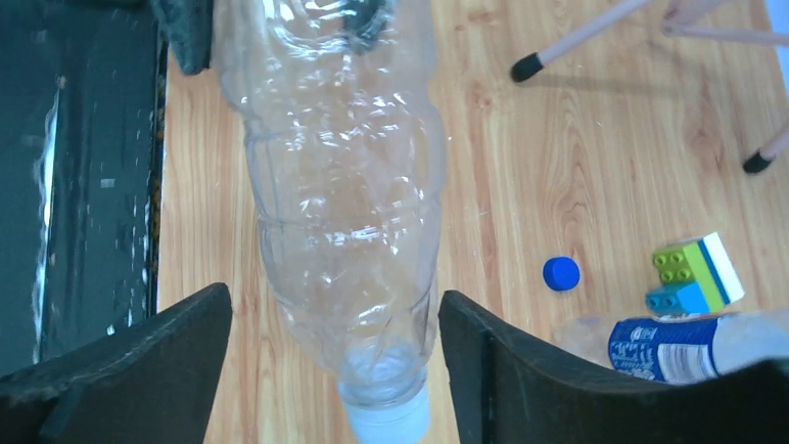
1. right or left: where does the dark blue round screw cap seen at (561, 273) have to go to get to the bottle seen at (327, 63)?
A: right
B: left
B
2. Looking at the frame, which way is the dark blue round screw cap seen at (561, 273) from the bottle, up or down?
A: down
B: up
A
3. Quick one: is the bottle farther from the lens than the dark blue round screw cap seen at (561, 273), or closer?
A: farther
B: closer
B
